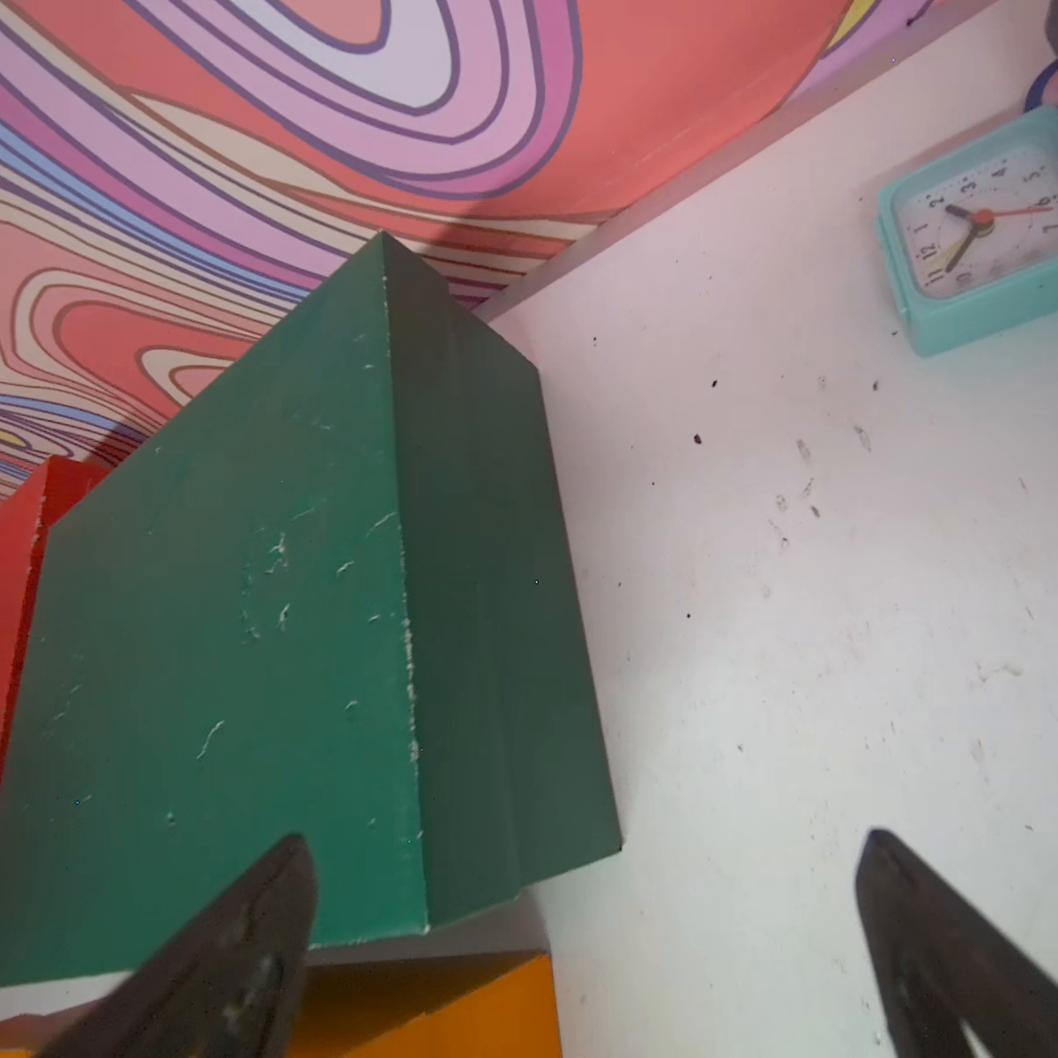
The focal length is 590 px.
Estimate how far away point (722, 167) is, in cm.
32.7
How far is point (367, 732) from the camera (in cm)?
19.4
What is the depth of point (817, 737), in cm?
22.9
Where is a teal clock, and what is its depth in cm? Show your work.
Location: (992, 226)
Edge pixels: (956, 151), (1026, 321)
Size in pixels = √((1026 - 956)² + (321 - 151)²) = 184 px
Actual size ≈ 6.7 cm
Depth = focal length × actual size / size in pixels = 590 × 6.7 / 184 = 21.5 cm
